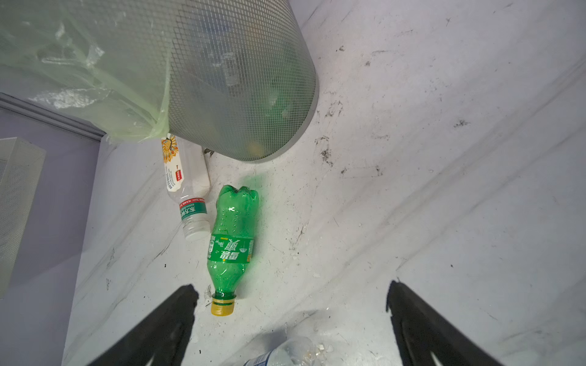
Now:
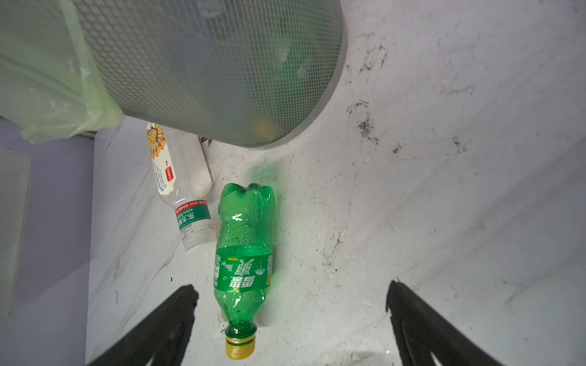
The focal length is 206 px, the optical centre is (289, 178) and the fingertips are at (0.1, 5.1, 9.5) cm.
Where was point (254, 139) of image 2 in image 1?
[247, 155]
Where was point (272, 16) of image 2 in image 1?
[266, 76]
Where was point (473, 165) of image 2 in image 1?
[385, 184]
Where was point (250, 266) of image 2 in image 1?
[236, 245]
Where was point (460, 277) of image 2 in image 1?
[373, 255]
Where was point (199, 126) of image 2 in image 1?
[211, 143]
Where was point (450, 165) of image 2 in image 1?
[373, 183]
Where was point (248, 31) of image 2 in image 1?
[250, 85]
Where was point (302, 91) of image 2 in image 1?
[284, 126]
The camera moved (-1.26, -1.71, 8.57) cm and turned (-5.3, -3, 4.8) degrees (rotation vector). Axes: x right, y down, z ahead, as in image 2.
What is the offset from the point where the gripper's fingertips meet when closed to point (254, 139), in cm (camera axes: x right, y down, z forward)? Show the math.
Same point in image 1: (247, 155)
Lens distortion: small
Without the rotation = (247, 155) rotated by (5.3, 3, -4.8) degrees = (255, 139)
Shift in x = 255 - 254 = 1 px, too small to triangulate
Estimated depth ≈ 23.0 cm
Right of the camera ≈ -4.0 cm
Down from the camera ≈ -4.1 cm
From the fingertips = (right, down, depth) - fingertips = (-4.0, -4.1, 23.0) - (0.1, 5.1, 9.5) = (-4.1, -9.2, 13.5) cm
Between the fingers? no
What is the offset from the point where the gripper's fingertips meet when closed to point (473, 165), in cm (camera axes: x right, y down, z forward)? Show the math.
Same point in image 1: (385, 184)
Lens distortion: small
Without the rotation = (385, 184) rotated by (5.3, 3, -4.8) degrees = (398, 156)
Shift in x = 398 - 473 = -75 px
Pixels from centre = 398 - 289 = 109 px
Depth = (focal length · move right - pixels from centre · move ahead) / shift = (206 · (-1.26) - 109 · 8.57) / (-75) = (-259.56 - 934.13) / (-75) = -1193.69 / (-75) = 15.9 cm
Right of the camera = (x - centre x) · depth / focal length = (473 - 289) · 15.9 / 206 = 14.2 cm
Down from the camera = (y - centre y) · depth / focal length = (165 - 178) · 15.9 / 206 = -1.0 cm
From the fingertips = (right, down, depth) - fingertips = (14.2, -1.0, 15.9) - (0.1, 5.1, 9.5) = (14.1, -6.1, 6.4) cm
Between the fingers? no
